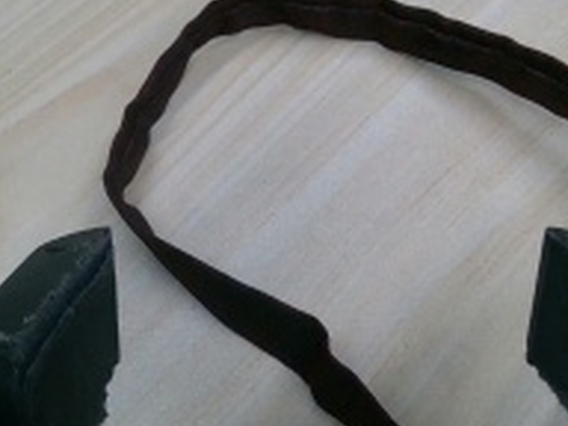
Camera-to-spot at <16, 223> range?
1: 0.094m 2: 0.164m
2
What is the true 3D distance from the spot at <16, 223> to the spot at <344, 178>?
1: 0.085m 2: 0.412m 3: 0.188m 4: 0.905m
1
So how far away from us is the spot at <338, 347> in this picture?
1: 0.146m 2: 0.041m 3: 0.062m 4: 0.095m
1
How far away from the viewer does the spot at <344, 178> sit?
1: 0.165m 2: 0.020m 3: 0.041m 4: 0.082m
1
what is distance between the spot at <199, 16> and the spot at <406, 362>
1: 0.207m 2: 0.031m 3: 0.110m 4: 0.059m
3
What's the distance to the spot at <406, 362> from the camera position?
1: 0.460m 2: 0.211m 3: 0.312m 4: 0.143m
4
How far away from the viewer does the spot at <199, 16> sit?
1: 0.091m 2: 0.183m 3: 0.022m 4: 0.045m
2
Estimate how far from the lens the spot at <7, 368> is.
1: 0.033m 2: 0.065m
2
